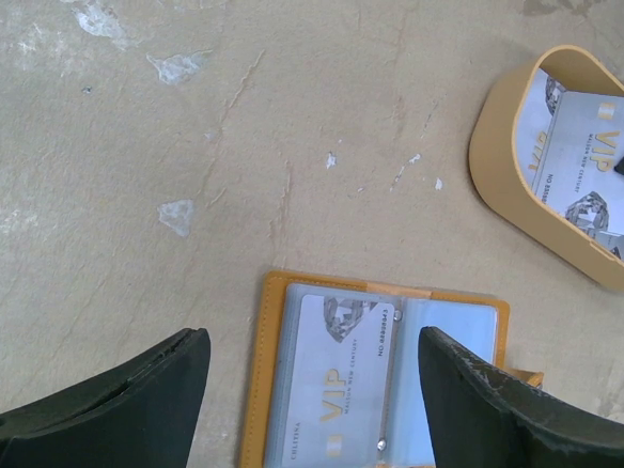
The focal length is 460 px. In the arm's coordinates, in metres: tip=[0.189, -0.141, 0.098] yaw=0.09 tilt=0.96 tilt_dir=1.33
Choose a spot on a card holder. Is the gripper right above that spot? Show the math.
Card holder: at (378, 390)
Spot straight below the gripper: (245, 319)
Offset right in the image ≈ 0.069 m
Offset up in the image ≈ -0.039 m
Image right, in the arm's axes = (cos(yaw), sin(yaw)) = (cos(0.09), sin(0.09)) = (0.996, 0.090)
Image up, in the arm's axes = (-sin(yaw), cos(yaw)) = (-0.090, 0.996)
Move = offset right × image right + offset up × image up = 0.069 × (0.996, 0.090) + (-0.039) × (-0.090, 0.996) = (0.072, -0.033) m
Target = tip + move = (0.189, -0.141) + (0.072, -0.033) = (0.261, -0.174) m
Length of the move = √(0.072² + (-0.033)²) = 0.079 m
Lined up (within 0.02 m)? 0.079 ≥ 0.02, so no
